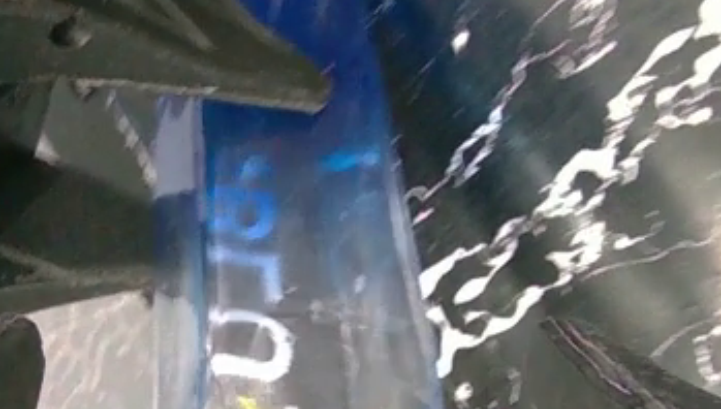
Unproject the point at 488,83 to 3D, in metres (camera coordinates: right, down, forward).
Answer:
(0.050, -0.047, 0.355)

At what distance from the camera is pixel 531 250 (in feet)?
1.140

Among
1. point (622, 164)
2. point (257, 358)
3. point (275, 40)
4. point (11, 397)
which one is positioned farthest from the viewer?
point (622, 164)

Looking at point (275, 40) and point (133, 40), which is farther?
point (275, 40)

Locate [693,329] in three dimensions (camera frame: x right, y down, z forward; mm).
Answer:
(115, 44, 313)

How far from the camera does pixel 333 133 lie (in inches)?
9.95

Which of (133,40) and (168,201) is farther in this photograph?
(168,201)

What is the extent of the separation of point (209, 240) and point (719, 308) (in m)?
0.185

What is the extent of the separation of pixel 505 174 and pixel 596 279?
0.054 meters

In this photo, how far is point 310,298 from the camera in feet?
0.715

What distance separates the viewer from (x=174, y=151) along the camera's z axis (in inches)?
10.46

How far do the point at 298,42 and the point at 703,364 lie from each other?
17.7 centimetres

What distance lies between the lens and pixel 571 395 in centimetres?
12.8

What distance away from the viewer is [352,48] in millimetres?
287

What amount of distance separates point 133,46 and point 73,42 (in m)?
0.014

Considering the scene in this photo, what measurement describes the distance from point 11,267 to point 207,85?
0.081 metres

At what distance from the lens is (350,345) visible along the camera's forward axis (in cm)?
21.5

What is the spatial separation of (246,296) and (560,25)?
183 mm

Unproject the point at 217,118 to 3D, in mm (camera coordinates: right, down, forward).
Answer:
(-39, -23, 243)

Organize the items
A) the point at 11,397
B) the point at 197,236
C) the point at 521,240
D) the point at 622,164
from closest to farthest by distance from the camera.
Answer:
the point at 11,397
the point at 197,236
the point at 622,164
the point at 521,240

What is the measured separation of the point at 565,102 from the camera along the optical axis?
0.337 m

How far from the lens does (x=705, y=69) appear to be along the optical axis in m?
0.307

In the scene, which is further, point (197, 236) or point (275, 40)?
point (275, 40)
